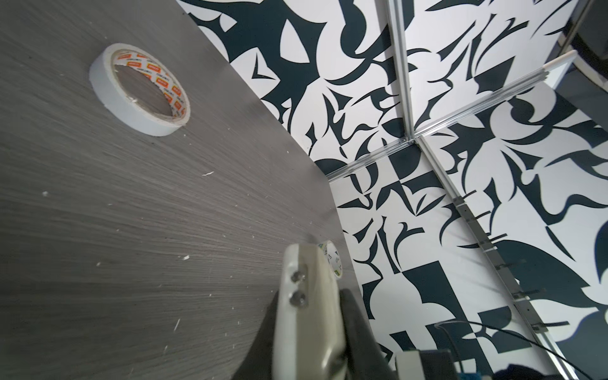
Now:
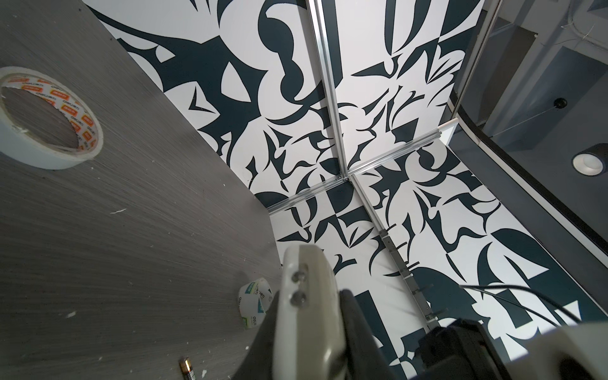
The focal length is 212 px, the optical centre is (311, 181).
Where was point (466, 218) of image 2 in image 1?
[581, 182]
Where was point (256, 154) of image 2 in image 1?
[315, 119]
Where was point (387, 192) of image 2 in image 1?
[464, 154]
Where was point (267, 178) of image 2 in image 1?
[326, 145]
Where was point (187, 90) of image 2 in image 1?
[249, 58]
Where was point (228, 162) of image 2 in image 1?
[289, 130]
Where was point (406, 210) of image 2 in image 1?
[490, 175]
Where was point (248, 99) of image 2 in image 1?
[306, 59]
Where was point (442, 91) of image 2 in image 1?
[557, 12]
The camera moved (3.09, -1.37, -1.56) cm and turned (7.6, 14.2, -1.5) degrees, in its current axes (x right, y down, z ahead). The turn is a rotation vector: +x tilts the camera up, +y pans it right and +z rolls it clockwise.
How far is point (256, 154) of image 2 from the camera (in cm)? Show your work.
Match in image 1: (315, 119)
Lens distortion: small
Corrected for the turn = (315, 119) rotated by (-7.6, -14.2, 1.5) degrees = (263, 147)
Shift in x = 263 − 256 = 7 px, too small to triangulate
Estimated depth ≈ 79.1 cm
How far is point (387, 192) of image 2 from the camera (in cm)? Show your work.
Match in image 1: (464, 154)
Lens distortion: small
Corrected for the turn = (464, 154) rotated by (-7.6, -14.2, 1.5) degrees = (395, 187)
Shift in x = 395 − 387 = 8 px, too small to triangulate
Estimated depth ≈ 100.6 cm
